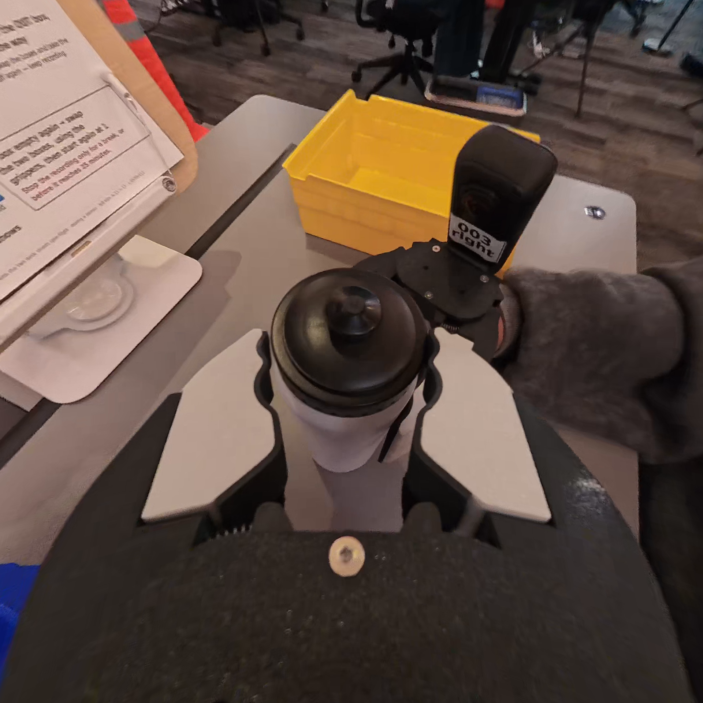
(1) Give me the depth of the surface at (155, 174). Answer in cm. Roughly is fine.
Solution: around 28 centimeters
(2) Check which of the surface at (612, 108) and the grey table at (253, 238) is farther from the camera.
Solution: the surface at (612, 108)
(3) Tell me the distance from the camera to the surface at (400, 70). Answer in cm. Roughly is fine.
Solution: around 179 centimeters
